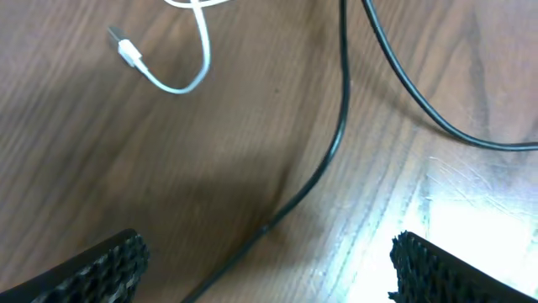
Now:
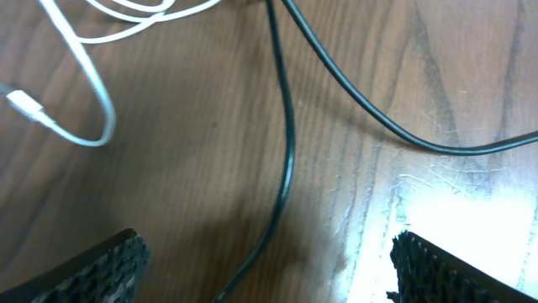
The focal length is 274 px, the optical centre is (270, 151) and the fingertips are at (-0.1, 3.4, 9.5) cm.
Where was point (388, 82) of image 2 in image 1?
[434, 75]
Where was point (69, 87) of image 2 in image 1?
[159, 42]
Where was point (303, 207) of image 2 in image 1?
[342, 170]
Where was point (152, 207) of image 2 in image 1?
[218, 149]
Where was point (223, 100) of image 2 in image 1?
[286, 71]
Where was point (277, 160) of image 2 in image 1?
[326, 128]
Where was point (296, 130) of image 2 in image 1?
[348, 105]
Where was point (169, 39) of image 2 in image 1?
[247, 11]
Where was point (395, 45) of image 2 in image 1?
[447, 43]
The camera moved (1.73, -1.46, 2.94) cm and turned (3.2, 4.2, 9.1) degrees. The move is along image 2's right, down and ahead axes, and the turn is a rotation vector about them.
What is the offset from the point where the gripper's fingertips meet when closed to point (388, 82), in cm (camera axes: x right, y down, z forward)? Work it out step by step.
Same point in image 1: (434, 75)
Lens distortion: small
Without the rotation = (434, 75) rotated by (-3.2, -4.2, -9.1) degrees = (394, 72)
Shift in y = 72 − 82 = -10 px
Pixels from centre = 72 − 151 = -79 px
Depth = (focal length × move down − pixels from centre × move ahead) ÷ shift = (274 × (-1.46) − (-79) × 2.94) ÷ (-10) = (-400.04 − (-232.26)) ÷ (-10) = -167.78 ÷ (-10) = 16.8 cm
Right of the camera = (x − centre x) × depth ÷ focal length = (388 − 270) × 16.8 ÷ 274 = 7.2 cm
Down from the camera = (y − centre y) × depth ÷ focal length = (82 − 151) × 16.8 ÷ 274 = -4.2 cm
From the fingertips = (right, down, depth) − fingertips = (7.2, -4.2, 16.8) − (-0.1, 3.4, 9.5) = (7.3, -7.6, 7.3) cm
If I closed now, would that point be between the fingertips? no
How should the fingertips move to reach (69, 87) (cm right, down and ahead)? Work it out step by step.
Same point in image 1: (159, 42)
Lens distortion: small
Without the rotation = (159, 42) rotated by (-3.2, -4.2, -9.1) degrees = (122, 76)
Shift in x = 122 − 69 = 53 px
Pixels from centre = 122 − 270 = -148 px
Depth = (focal length × move right − pixels from centre × move ahead) ÷ shift = (274 × 1.73 − (-148) × 2.94) ÷ 53 = (474.02 − (-435.12)) ÷ 53 = 909.14 ÷ 53 = 17.2 cm
Right of the camera ≈ -12.8 cm
Down from the camera ≈ -4.1 cm
From the fingertips = (right, down, depth) − fingertips = (-12.8, -4.1, 17.2) − (-0.1, 3.4, 9.5) = (-12.7, -7.5, 7.7) cm
If I closed now, would that point be between the fingertips? no
